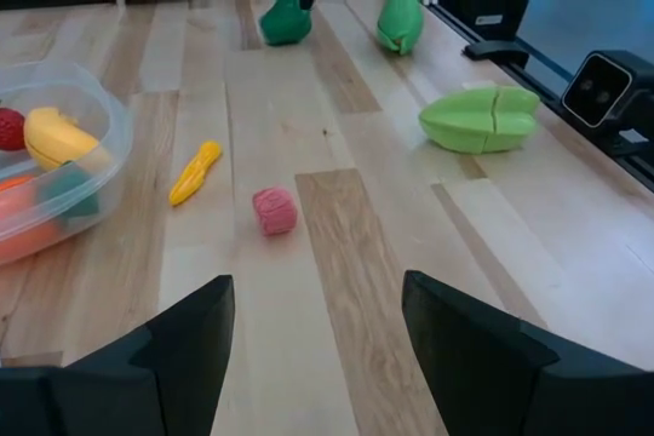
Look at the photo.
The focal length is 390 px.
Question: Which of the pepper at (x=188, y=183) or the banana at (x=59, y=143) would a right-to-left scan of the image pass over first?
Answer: the pepper

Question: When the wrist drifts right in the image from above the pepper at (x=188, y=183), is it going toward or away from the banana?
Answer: away from

